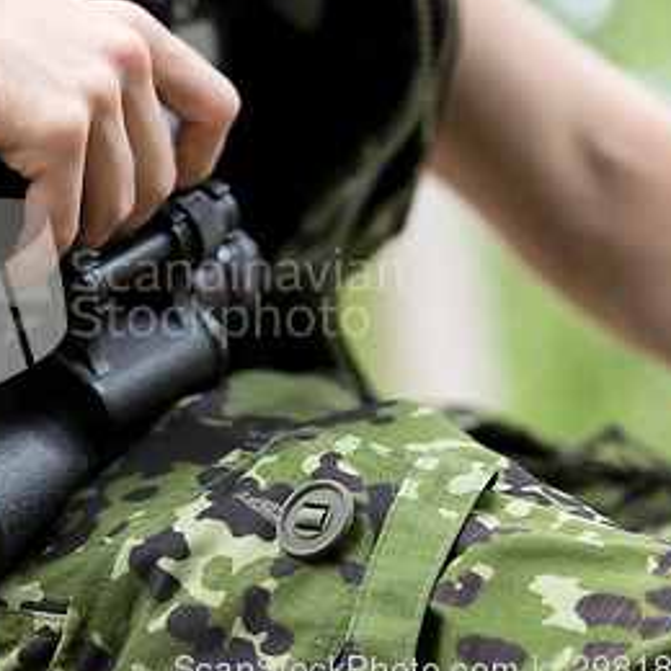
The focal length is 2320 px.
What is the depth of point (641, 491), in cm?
101.3
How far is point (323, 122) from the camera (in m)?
1.037
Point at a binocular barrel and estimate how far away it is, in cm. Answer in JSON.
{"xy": [50, 416], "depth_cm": 77.8}
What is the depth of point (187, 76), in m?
0.760
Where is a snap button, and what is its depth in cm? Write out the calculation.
Position in the image: (316, 517)
Edge pixels: (287, 550), (344, 486)
Apparent size = √((344 − 287)² + (550 − 486)²) = 86 px
Real size ≈ 2.7 cm
Distance from the camera = focal length × real size / apparent size = 2320 × 2.7 / 86 = 72.8 cm
